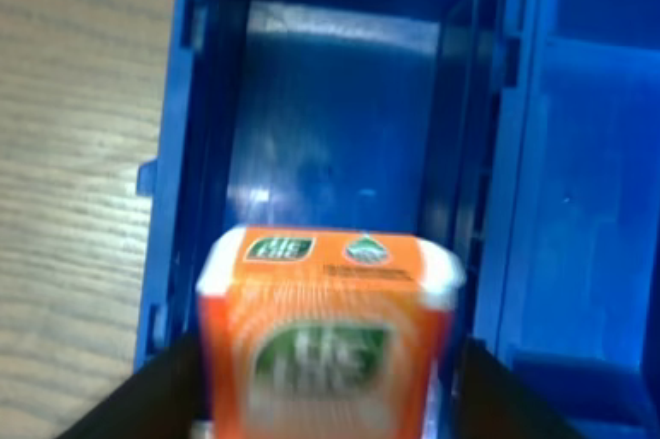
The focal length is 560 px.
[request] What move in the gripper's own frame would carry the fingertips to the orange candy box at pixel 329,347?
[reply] I'd say 2 mm right, 14 mm up and 9 mm back.
